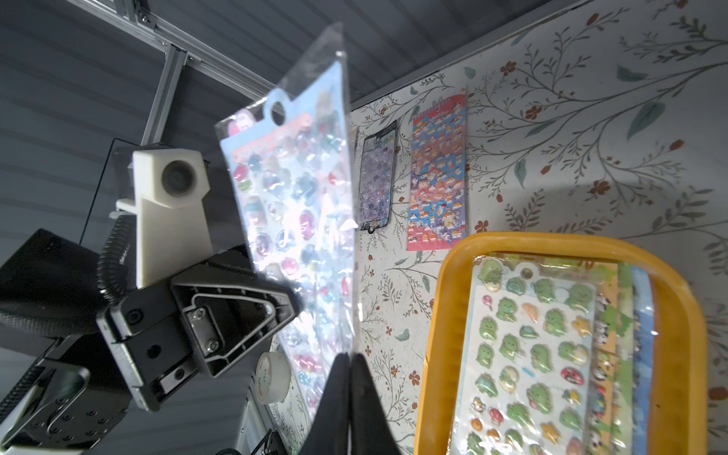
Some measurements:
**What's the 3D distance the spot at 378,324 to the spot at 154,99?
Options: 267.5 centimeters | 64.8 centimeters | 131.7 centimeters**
64.8 centimeters

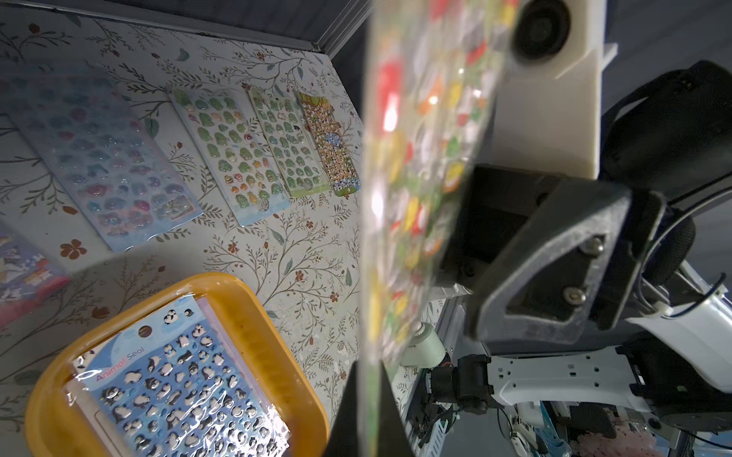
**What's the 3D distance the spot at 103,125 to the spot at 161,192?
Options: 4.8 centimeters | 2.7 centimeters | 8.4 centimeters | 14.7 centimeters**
8.4 centimeters

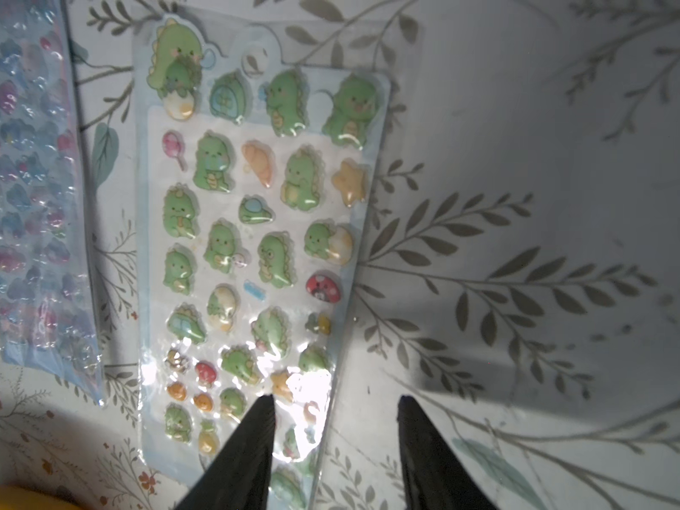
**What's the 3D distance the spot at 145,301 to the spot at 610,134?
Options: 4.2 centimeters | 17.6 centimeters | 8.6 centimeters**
17.6 centimeters

